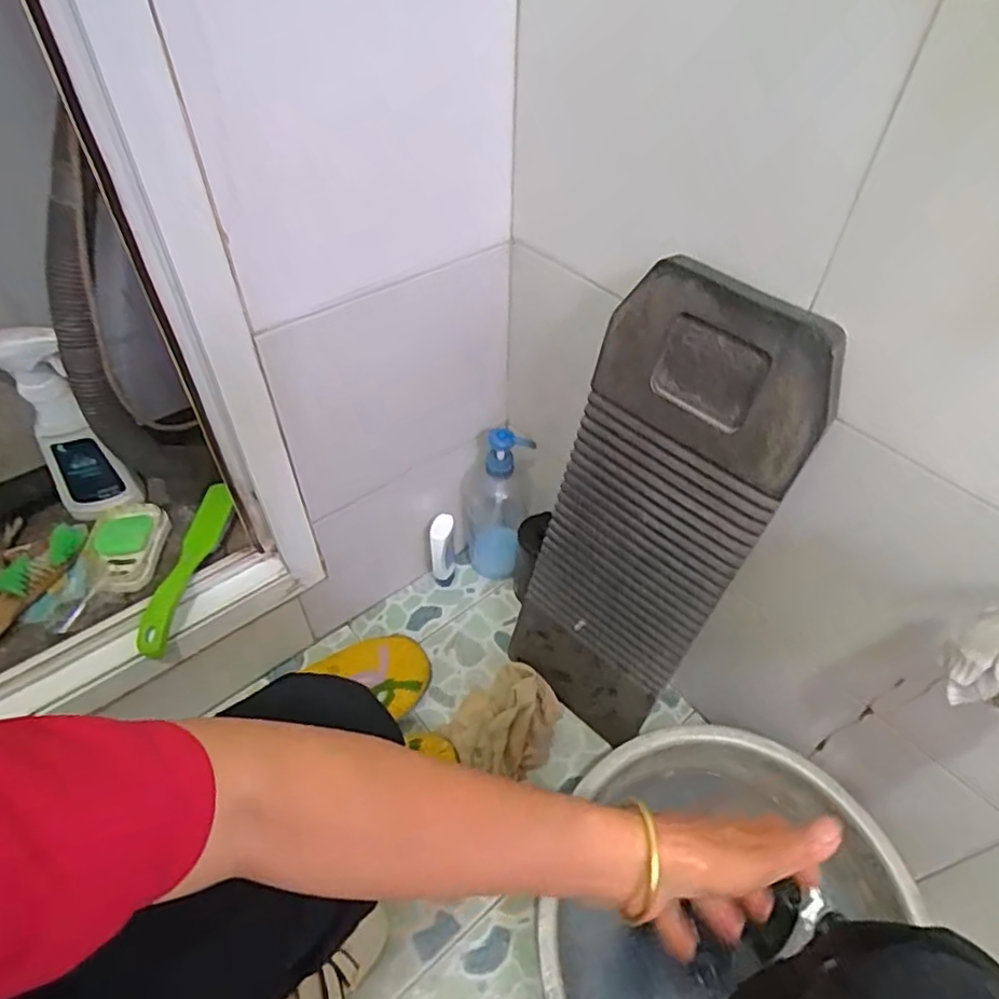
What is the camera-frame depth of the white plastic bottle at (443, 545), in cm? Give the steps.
Edge pixels: (442, 512), (442, 586)
Actual size across the view ≈ 10.3 cm
Size in pixels = 586 − 512 = 74 px
Focal length ≈ 640 px
Depth = focal length × actual size / size in pixels = 640 × 10.3 / 74 = 89.1 cm
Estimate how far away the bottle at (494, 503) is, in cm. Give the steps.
Edge pixels: (504, 426), (486, 578)
Actual size across the view ≈ 20.8 cm
Size in pixels = √((504 − 486)² + (578 − 426)²) = 153 px
Depth = focal length × actual size / size in pixels = 640 × 20.8 / 153 = 87.0 cm
